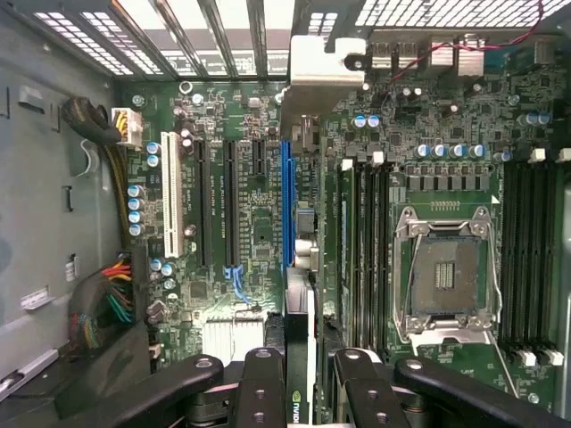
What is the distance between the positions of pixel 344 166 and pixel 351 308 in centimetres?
10.2

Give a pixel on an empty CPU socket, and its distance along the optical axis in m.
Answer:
[443,277], 0.262 m

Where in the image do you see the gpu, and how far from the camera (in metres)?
(301, 352), 0.128 metres

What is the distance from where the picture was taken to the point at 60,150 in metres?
0.187

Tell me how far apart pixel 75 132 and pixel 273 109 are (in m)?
0.127

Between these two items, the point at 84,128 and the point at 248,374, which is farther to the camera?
the point at 84,128

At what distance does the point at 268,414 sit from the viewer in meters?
0.074

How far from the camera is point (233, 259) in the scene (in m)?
0.251

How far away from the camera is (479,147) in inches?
9.77

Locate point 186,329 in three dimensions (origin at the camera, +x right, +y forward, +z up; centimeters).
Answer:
(-7.3, 26.0, -8.3)

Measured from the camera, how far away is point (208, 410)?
0.092 m

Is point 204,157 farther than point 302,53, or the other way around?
point 204,157

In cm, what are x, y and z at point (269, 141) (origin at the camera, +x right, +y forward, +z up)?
(-1.1, 25.2, 5.5)

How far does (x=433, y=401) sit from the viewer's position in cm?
9.3

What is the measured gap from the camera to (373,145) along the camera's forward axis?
25.0cm

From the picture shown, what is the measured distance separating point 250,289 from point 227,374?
15.8 cm

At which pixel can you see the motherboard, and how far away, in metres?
[254, 224], 0.256 metres

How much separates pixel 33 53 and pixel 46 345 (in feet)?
0.464

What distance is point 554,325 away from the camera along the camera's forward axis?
26.5cm

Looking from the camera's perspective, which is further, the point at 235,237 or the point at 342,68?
the point at 235,237
